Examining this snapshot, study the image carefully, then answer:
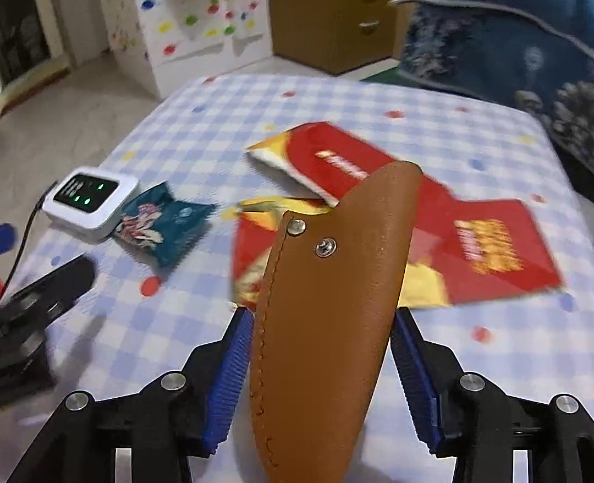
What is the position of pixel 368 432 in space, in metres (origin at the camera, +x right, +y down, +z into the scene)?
(0.031, 0.087, 0.134)

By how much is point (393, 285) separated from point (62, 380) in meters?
0.191

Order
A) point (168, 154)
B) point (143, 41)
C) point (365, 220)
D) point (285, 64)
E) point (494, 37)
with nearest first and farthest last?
point (365, 220)
point (168, 154)
point (494, 37)
point (143, 41)
point (285, 64)

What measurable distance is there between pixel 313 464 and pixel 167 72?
1.512 meters

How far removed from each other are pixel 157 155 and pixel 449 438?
303 mm

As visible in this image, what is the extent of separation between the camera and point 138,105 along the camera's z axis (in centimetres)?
133.4

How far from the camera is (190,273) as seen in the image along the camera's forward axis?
199 mm

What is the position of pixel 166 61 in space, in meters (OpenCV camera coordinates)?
(-0.564, -0.747, 1.212)

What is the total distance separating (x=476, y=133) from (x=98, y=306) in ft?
1.125

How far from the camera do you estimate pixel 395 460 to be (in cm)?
12.4

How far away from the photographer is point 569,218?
207mm

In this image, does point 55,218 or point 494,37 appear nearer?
point 55,218

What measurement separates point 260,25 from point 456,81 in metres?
1.267

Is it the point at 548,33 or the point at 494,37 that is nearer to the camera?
the point at 548,33

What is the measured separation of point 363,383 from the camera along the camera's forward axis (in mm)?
100

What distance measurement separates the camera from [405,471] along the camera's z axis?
12.0 cm

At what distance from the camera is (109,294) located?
19.2 cm

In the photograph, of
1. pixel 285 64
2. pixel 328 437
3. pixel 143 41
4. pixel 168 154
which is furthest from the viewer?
pixel 285 64

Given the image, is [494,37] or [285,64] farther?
[285,64]

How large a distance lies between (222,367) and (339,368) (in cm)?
3.8

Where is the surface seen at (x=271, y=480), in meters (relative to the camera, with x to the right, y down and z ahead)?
(-0.010, 0.078, 0.091)

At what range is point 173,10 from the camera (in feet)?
3.515

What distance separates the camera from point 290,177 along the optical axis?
249 mm
